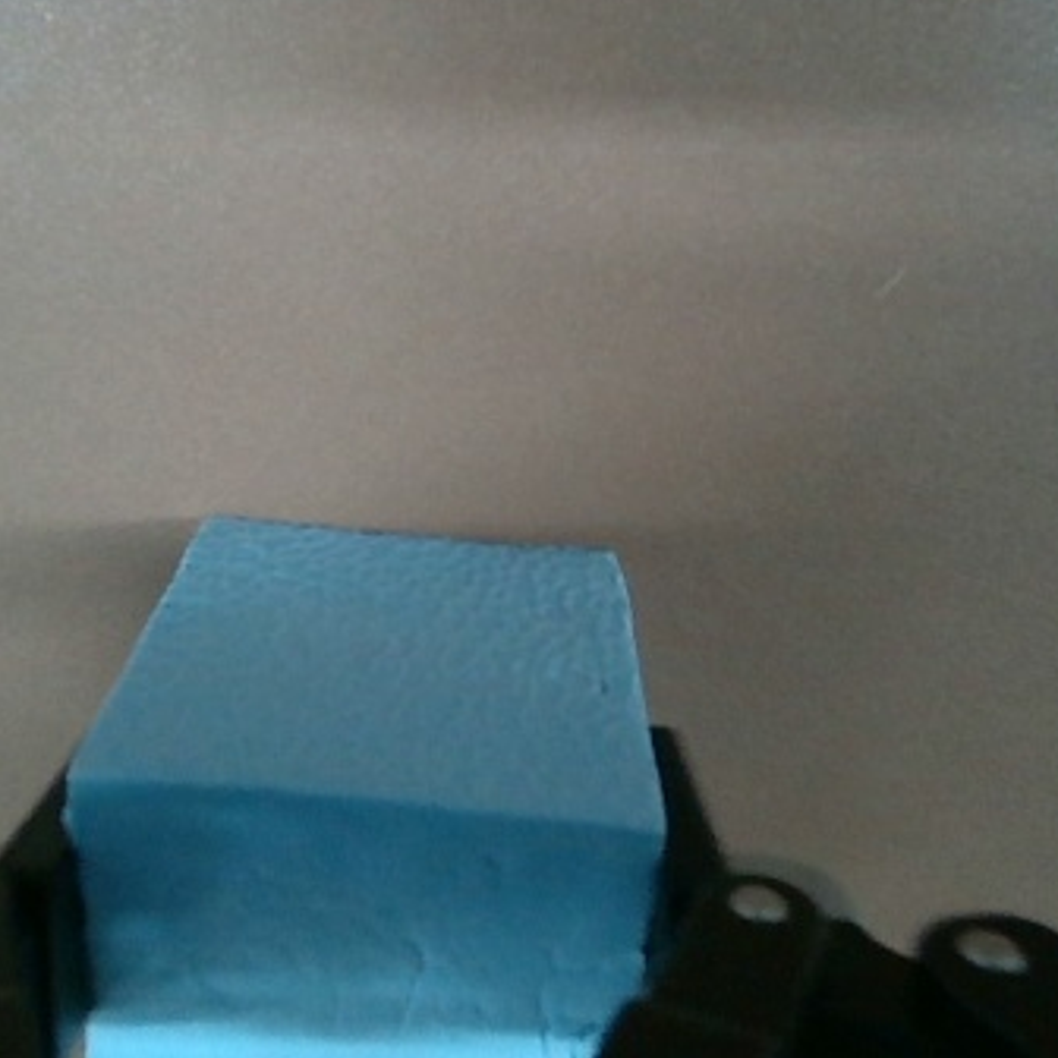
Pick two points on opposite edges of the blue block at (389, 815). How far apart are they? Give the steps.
Real size ≈ 5.9 cm
Edges: (67, 815), (659, 815)
Size in the image = 659 - 67 = 592 px
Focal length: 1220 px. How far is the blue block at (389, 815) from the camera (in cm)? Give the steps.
Distance = focal length · real size / size in the image = 1220 · 5.9 / 592 = 12.2 cm
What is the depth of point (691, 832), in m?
0.129
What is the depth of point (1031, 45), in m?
0.141
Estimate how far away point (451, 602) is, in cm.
15.1
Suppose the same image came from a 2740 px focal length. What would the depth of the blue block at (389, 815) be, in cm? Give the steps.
Distance = focal length · real size / size in the image = 2740 · 5.9 / 592 = 27.3 cm
